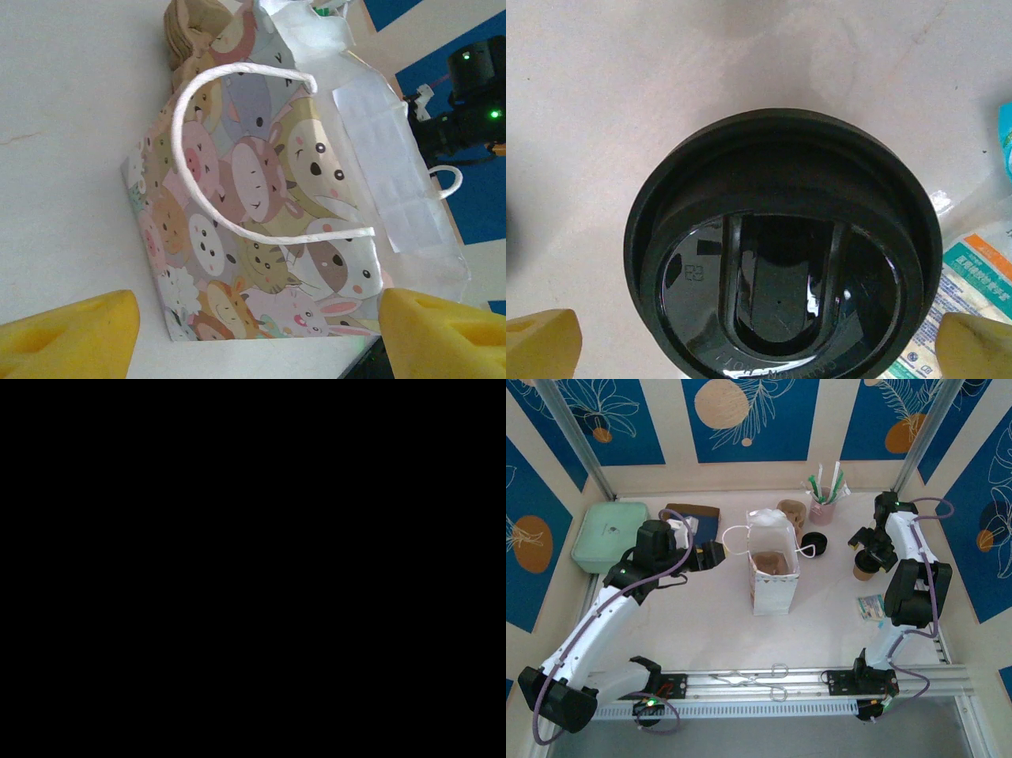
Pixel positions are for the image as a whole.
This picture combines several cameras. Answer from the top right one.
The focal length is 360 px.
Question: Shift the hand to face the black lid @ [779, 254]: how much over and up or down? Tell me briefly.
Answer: You'd go 0.4 cm to the right and 2.5 cm up.

